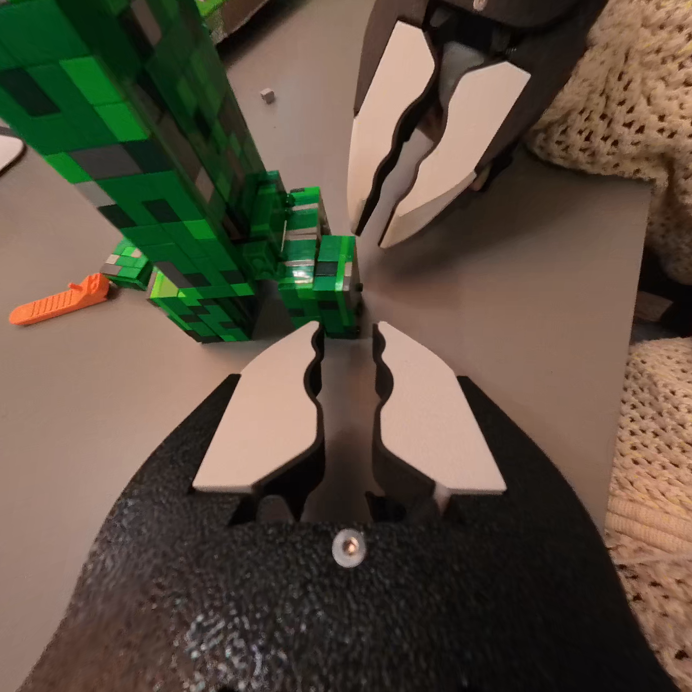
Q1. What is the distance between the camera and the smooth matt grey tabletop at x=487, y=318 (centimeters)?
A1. 16.3 centimeters.

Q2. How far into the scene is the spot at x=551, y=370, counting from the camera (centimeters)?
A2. 14.7 centimeters.

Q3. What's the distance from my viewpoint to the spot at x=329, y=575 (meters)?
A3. 0.046 meters.

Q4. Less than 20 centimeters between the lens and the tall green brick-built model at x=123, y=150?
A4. Yes.

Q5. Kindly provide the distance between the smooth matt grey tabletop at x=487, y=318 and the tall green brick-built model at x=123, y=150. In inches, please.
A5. 6.5 inches.

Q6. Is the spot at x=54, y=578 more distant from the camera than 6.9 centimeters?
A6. Yes.

